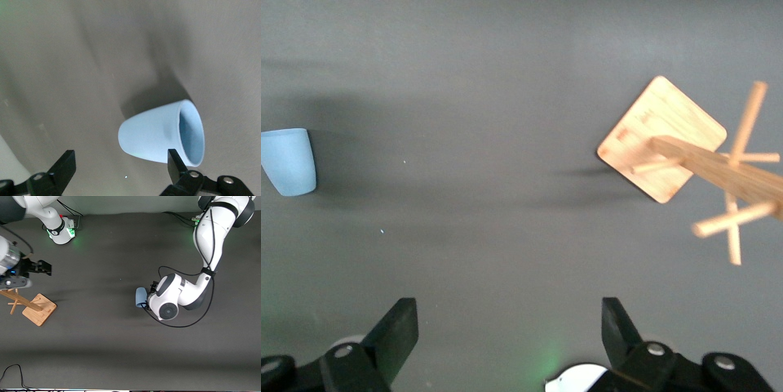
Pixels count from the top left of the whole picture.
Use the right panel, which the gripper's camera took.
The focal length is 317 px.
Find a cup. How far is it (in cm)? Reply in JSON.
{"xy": [290, 161], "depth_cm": 53.8}
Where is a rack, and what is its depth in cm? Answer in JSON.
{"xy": [685, 156], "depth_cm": 40.7}
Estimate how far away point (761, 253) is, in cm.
59.4
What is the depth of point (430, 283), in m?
0.64
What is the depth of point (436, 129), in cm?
54.6
